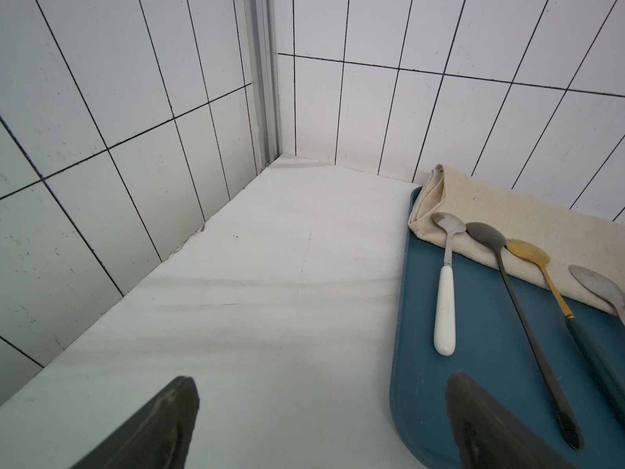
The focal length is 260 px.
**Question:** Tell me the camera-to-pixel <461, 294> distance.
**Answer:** 28.5 cm

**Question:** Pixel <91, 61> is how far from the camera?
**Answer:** 25.2 cm

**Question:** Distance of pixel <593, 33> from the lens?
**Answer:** 31.5 cm

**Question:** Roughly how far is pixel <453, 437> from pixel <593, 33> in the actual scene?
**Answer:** 47.6 cm

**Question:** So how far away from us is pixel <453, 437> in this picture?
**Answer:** 6.5 cm

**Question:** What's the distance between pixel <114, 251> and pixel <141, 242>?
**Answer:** 3.7 cm

